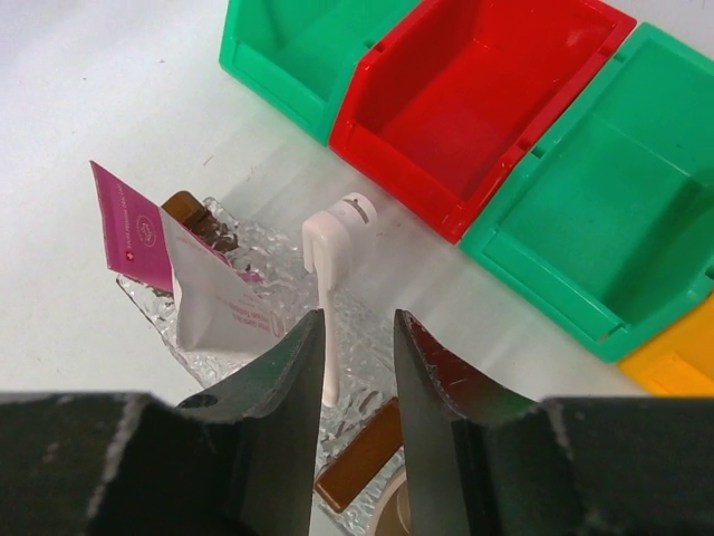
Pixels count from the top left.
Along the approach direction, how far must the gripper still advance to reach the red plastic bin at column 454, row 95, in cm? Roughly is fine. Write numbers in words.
twenty-seven centimetres
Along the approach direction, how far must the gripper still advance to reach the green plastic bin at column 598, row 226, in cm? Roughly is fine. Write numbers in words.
fifteen centimetres
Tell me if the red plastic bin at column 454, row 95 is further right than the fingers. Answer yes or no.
yes
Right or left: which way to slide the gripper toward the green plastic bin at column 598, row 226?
right
